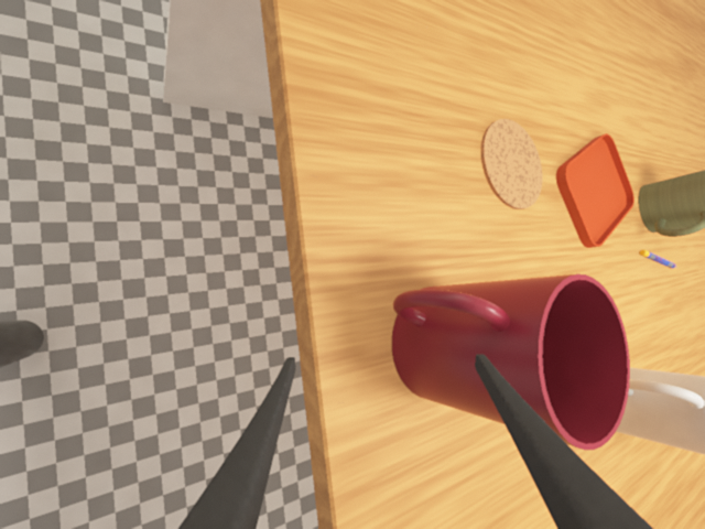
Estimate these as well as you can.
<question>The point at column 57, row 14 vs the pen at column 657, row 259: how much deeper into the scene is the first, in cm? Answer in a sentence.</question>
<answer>Depth difference is 40.9 centimeters.</answer>
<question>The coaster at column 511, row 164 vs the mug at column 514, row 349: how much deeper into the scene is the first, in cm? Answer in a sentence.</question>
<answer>Depth difference is 18.1 centimeters.</answer>
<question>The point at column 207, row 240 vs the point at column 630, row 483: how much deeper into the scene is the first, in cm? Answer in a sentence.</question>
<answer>Depth difference is 62.2 centimeters.</answer>
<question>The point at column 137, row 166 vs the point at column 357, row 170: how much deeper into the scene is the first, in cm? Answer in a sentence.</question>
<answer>Depth difference is 69.7 centimeters.</answer>
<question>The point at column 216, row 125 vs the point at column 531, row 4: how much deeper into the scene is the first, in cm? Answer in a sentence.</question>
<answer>Depth difference is 66.4 centimeters.</answer>
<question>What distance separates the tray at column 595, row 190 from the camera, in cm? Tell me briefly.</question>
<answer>Close to 43.7 centimeters.</answer>
